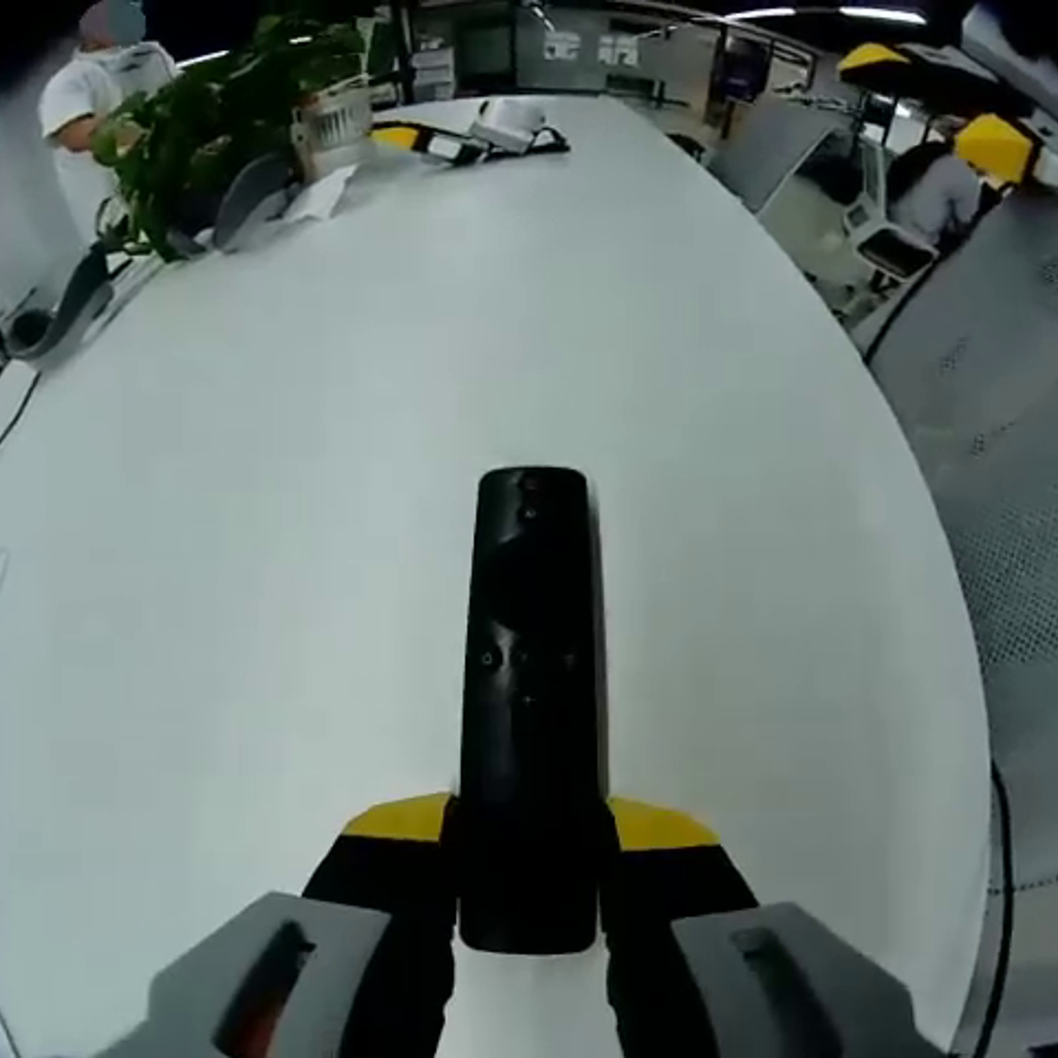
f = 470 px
The distance between the lens and the remote is 0.114 m.
The width across the remote works out to 0.037 m.
